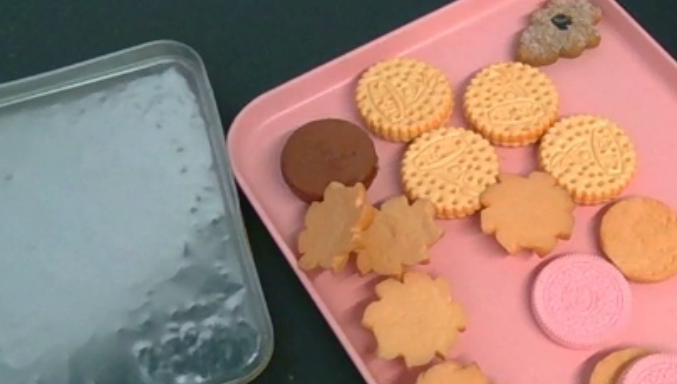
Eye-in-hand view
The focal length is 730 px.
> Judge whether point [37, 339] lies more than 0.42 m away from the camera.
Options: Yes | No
No
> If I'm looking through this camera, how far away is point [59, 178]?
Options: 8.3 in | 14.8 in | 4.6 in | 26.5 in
14.8 in
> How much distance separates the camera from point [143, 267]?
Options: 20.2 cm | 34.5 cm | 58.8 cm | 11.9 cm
34.5 cm
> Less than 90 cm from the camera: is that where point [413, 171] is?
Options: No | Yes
Yes
